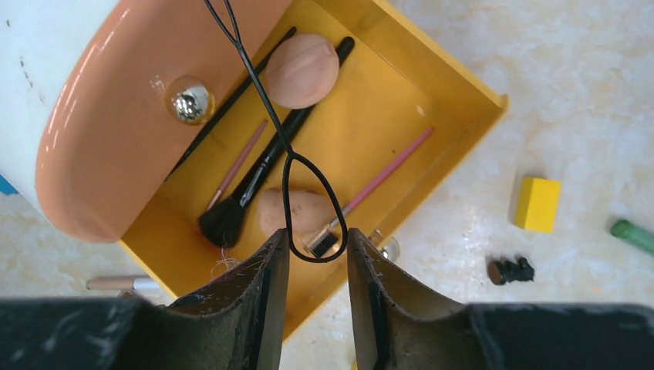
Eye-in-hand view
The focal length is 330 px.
If you measured the yellow block located at (539, 192) with a tape, what would you get along its longest side?
A: 4.9 centimeters B: 7.6 centimeters
Answer: A
